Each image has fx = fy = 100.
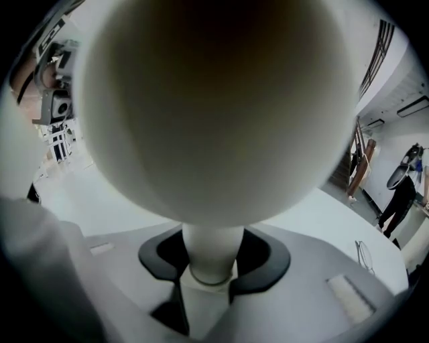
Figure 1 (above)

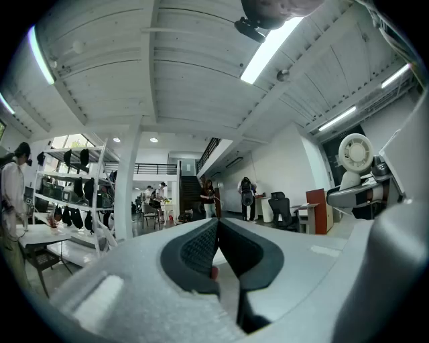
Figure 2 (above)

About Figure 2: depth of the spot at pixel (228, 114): 206.0 cm
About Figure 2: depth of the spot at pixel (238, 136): 254.5 cm
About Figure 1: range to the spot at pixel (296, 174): 8.7 cm
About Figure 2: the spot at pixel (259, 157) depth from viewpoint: 351.8 cm
